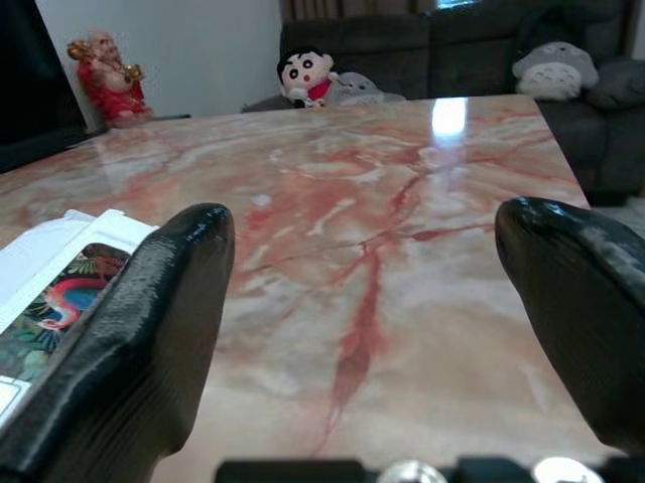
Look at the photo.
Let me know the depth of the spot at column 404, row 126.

roughly 61.9 cm

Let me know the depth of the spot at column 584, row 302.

roughly 7.0 cm

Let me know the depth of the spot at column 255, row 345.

roughly 23.3 cm

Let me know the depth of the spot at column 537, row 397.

roughly 17.8 cm

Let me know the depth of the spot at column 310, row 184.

roughly 45.2 cm

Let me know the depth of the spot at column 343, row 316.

roughly 24.5 cm

